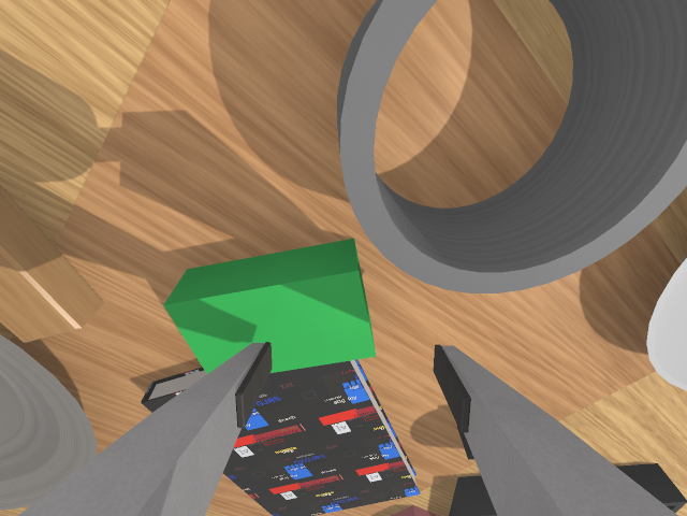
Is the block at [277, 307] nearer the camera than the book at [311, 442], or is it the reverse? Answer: the block
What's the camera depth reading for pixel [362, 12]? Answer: 10.3 cm
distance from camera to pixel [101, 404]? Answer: 20.1 cm
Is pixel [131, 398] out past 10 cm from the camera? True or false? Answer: true
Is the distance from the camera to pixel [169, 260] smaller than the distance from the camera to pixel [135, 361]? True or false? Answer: true
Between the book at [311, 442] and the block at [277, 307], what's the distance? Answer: 12.1 cm
